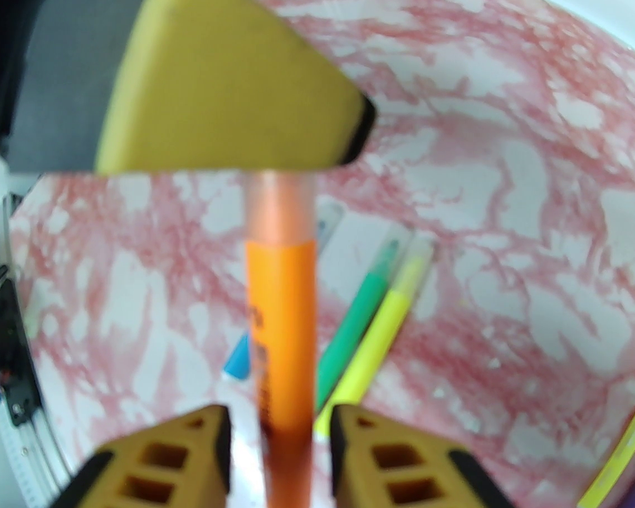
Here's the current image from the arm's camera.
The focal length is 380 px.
What's the depth to the point at (369, 54)? Round it. Tell me briefly.
Answer: The camera is separated from the point at (369, 54) by 32cm.
So how far away from us is the orange barrel at (282, 363) in this picture? Round it. Answer in a sentence.
Answer: The orange barrel at (282, 363) lies at roughly 8cm from the camera.
What distance separates the point at (69, 225) from the camera? Round it. Tell me briefly.
Answer: The camera is separated from the point at (69, 225) by 35cm.
Less than 2cm from the camera: is that where the point at (208, 7) is?
Answer: no
Which one is farther, camera-wise: the point at (587, 301) or the point at (440, 25)? Answer in a sentence.
Answer: Checking the point at (587, 301) against the point at (440, 25), the farther from the camera turns out to be the point at (440, 25).
What depth would a depth sensor at the camera report for the point at (392, 76)? Round it. Tell me briefly.
Answer: The depth of the point at (392, 76) is 30cm.
Quick check: how far is the orange barrel at (282, 363) from the point at (208, 7)? Round it. Answer in a sentence.
Answer: The segment joining the orange barrel at (282, 363) and the point at (208, 7) has a length of 7cm.
The point at (145, 224) is how far from the camera? Round it. Answer in a sentence.
Answer: In this image, the depth of the point at (145, 224) is roughly 31cm.
